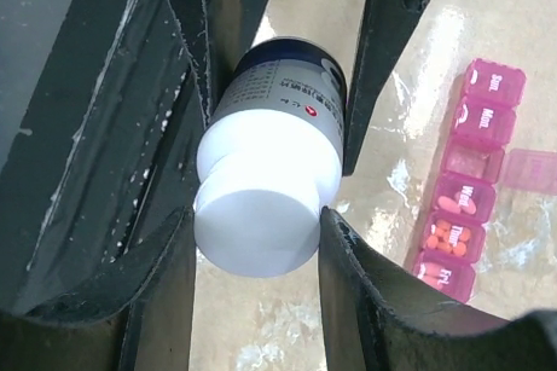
The range from the camera to the white pill bottle is 5.8 inches.
The white cap is approximately 1.4 inches in width.
A grasp on the white pill bottle requires a jaw opening of about 1.9 inches.
